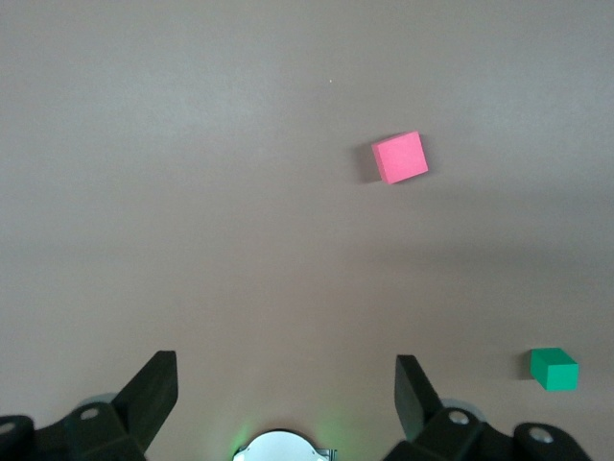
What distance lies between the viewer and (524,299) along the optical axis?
63.5 cm

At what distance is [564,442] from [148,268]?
0.656 metres

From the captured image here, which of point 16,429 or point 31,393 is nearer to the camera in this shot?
point 16,429

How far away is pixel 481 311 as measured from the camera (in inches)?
25.35

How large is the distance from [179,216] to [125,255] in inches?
4.94

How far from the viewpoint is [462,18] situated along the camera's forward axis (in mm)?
535

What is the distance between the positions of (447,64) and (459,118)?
3.18 inches

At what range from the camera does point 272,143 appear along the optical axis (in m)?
0.589

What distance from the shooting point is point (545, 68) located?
0.547 meters

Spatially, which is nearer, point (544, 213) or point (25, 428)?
point (25, 428)

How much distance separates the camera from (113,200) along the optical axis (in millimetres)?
622

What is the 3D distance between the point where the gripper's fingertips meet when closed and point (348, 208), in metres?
0.463

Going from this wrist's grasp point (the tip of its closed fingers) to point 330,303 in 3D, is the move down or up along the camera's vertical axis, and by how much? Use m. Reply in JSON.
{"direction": "down", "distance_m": 0.057}

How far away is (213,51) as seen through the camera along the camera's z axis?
559mm

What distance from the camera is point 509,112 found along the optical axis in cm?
56.4

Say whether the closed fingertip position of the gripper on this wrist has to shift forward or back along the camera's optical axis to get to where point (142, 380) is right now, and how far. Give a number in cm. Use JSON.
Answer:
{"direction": "back", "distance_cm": 3.9}

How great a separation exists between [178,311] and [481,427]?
0.638 meters

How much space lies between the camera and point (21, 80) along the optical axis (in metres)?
0.580

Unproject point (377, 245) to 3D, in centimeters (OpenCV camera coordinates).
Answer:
(11.3, 1.8, 62.3)

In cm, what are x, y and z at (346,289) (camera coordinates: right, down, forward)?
(6.4, 9.5, 64.4)

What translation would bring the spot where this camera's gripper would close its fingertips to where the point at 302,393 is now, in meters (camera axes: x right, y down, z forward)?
(-0.003, 0.236, 0.533)

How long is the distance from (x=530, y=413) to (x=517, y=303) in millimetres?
229

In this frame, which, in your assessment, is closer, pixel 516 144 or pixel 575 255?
pixel 516 144

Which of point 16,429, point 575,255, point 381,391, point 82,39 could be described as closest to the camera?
point 16,429

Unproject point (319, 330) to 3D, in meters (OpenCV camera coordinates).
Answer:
(0.018, 0.172, 0.665)

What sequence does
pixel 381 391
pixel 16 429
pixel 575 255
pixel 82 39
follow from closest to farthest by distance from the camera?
pixel 16 429 < pixel 82 39 < pixel 575 255 < pixel 381 391

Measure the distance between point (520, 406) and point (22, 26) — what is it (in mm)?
1051
